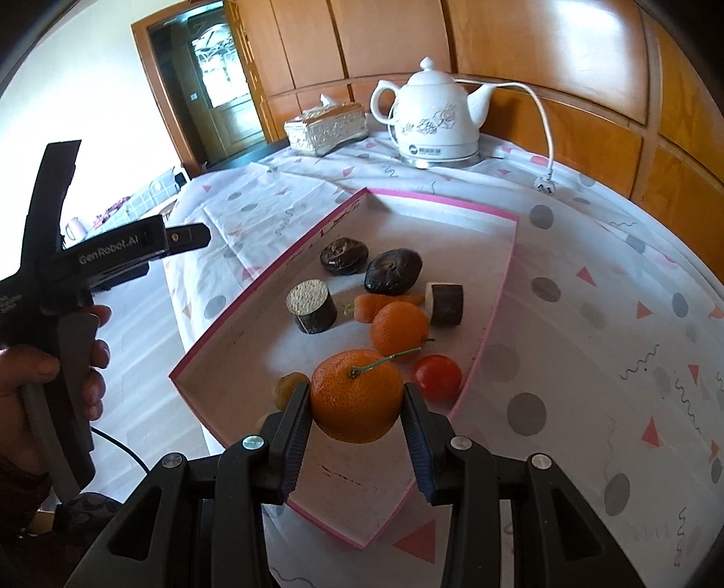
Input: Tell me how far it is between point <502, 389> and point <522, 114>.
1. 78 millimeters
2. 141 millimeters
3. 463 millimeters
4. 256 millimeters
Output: 3
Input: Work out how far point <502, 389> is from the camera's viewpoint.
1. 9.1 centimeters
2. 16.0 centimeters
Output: 2
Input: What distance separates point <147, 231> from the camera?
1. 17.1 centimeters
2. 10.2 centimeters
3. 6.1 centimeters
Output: 2
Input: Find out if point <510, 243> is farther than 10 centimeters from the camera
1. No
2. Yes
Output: 2
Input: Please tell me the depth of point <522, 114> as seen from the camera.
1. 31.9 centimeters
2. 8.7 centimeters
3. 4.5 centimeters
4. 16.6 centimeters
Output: 1
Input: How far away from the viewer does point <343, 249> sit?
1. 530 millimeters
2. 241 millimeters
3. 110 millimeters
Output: 2
